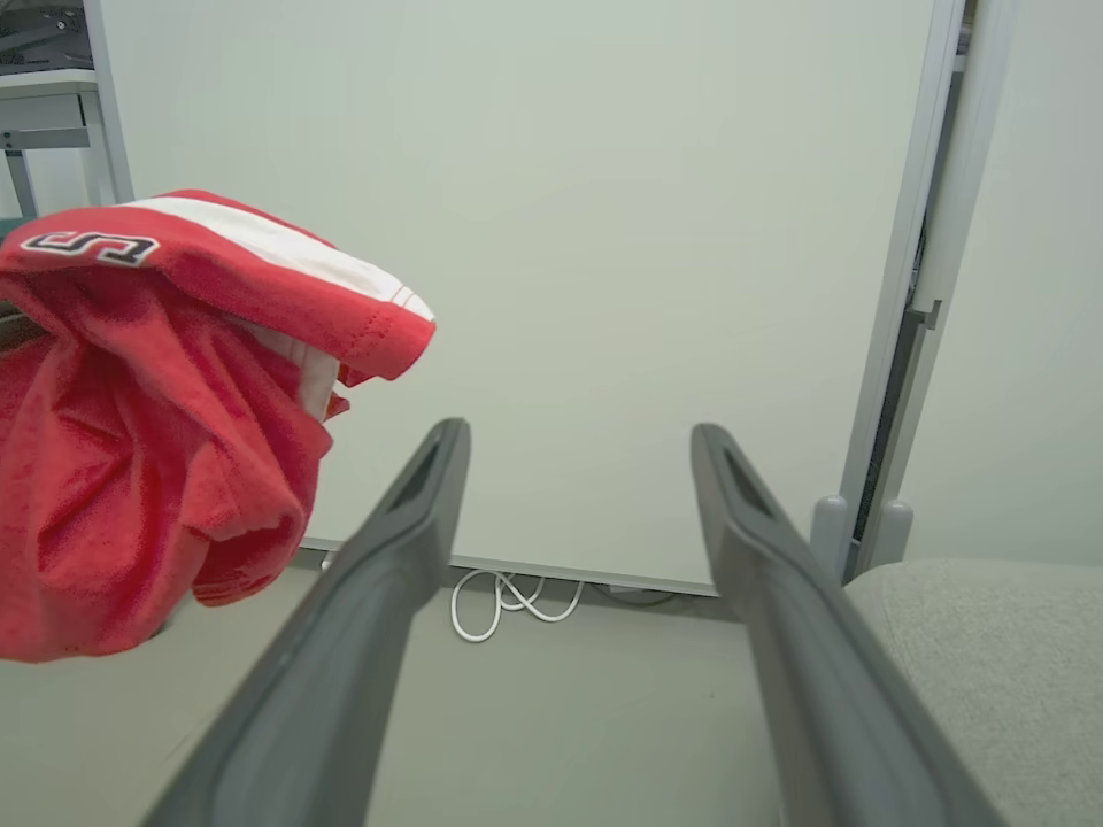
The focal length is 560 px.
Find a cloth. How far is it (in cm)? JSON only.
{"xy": [137, 438], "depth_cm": 14.3}
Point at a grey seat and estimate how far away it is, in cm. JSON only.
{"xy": [1092, 673], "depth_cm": 30.7}
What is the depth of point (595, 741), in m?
0.661
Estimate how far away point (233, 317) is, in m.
0.151
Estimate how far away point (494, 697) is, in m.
0.716
